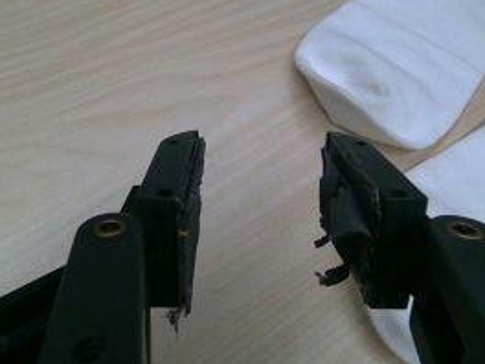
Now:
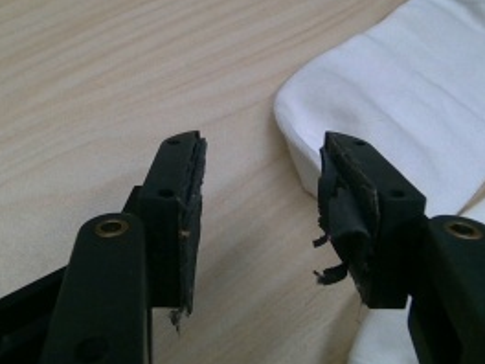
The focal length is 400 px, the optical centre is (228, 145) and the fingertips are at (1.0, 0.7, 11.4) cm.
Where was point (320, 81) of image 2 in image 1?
[327, 39]
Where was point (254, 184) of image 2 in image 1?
[280, 115]
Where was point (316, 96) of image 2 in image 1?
[327, 50]
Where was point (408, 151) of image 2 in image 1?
[408, 83]
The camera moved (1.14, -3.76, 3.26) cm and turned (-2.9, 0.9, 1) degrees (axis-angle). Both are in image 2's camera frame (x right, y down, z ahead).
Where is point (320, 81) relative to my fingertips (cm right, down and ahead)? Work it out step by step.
Same point in image 1: (327, 39)
Lens distortion: small
Without the rotation = (327, 39) rotated by (2.9, -0.9, -1) degrees = (320, 16)
Disparity in y = 16 − 81 = -65 px
Pixels from centre = 16 − 145 = -129 px
Depth = (focal length × move down − pixels from centre × move ahead) ÷ disparity = (400 × (-3.76) − (-129) × 3.26) ÷ (-65) = (-1504 − (-420.54)) ÷ (-65) = -1083.46 ÷ (-65) = 16.7 cm
Right of the camera = (x − centre x) × depth ÷ focal length = (320 − 228) × 16.7 ÷ 400 = 3.8 cm
Down from the camera = (y − centre y) × depth ÷ focal length = (81 − 145) × 16.7 ÷ 400 = -2.7 cm
Offset = (right, down, depth) − fingertips = (3.8, -2.7, 16.7) − (1.0, 0.7, 11.4) = (2.8, -3.4, 5.3) cm
Between the fingers? no
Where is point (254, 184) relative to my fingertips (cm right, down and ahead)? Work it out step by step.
Same point in image 1: (280, 115)
Lens distortion: small
Without the rotation = (280, 115) rotated by (2.9, -0.9, -1) degrees = (273, 94)
Disparity in y = 94 − 184 = -90 px
Pixels from centre = 94 − 145 = -51 px
Depth = (focal length × move down − pixels from centre × move ahead) ÷ disparity = (400 × (-3.76) − (-51) × 3.26) ÷ (-90) = (-1504 − (-166.26)) ÷ (-90) = -1337.74 ÷ (-90) = 14.9 cm
Right of the camera = (x − centre x) × depth ÷ focal length = (254 − 228) × 14.9 ÷ 400 = 1.0 cm
Down from the camera = (y − centre y) × depth ÷ focal length = (184 − 145) × 14.9 ÷ 400 = 1.5 cm
Offset = (right, down, depth) − fingertips = (1.0, 1.5, 14.9) − (1.0, 0.7, 11.4) = (0.0, 0.8, 3.5) cm
Between the fingers? no
